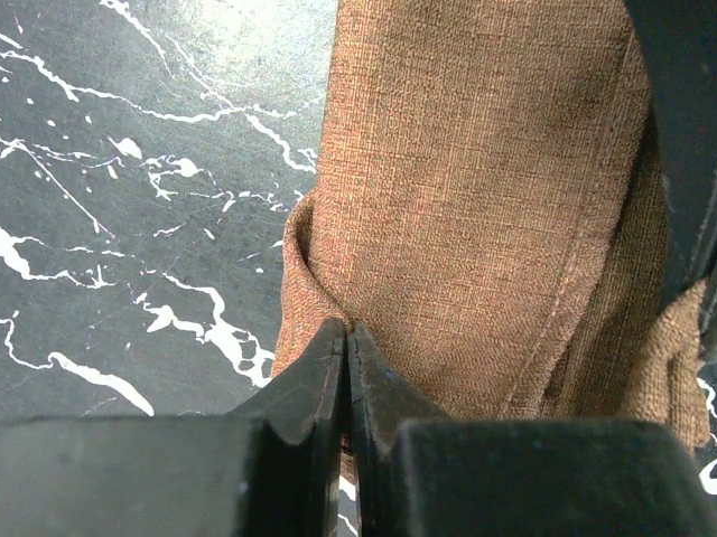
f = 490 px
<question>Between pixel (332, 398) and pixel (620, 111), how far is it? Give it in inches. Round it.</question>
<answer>4 inches</answer>
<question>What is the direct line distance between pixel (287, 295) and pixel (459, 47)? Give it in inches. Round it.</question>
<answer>3 inches</answer>
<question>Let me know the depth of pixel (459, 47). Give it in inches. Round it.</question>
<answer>5 inches</answer>
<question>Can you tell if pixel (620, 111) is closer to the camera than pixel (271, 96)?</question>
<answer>yes</answer>
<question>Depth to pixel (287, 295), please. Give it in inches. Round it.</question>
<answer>6 inches</answer>
